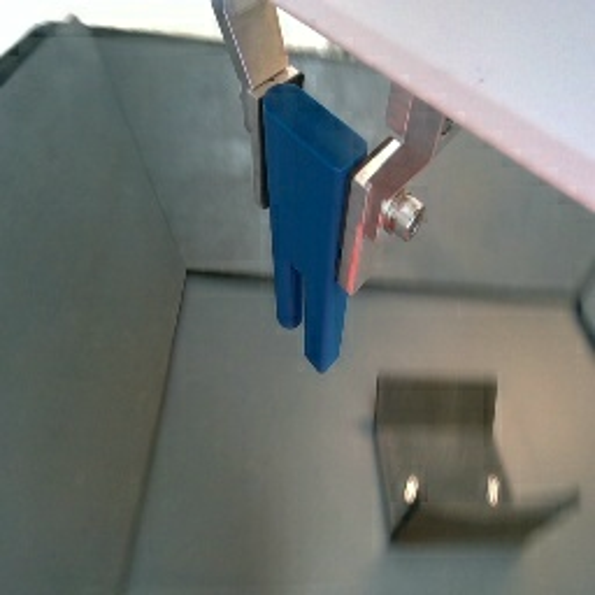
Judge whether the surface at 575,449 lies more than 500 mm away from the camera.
no
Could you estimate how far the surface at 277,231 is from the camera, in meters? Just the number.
0.148
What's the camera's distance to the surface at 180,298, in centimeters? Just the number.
40.4
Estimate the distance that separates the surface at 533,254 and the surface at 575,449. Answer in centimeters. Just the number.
18.9
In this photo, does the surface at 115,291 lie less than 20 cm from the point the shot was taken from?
no
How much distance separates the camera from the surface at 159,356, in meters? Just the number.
0.354
